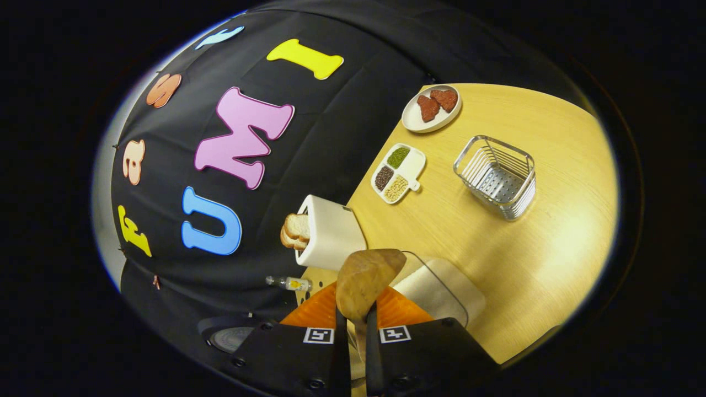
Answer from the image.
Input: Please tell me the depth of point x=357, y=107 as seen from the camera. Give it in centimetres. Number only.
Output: 60.4
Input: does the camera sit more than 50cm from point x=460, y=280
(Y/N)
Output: N
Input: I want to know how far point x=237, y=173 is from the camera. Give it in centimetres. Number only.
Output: 55.1
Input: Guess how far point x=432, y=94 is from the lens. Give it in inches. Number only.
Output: 15.5
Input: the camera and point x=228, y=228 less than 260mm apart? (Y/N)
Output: N
